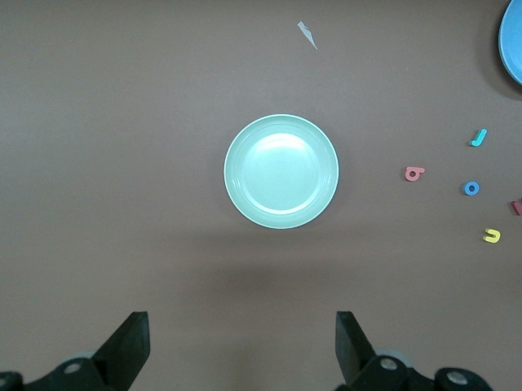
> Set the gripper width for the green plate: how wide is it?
around 7.8 inches
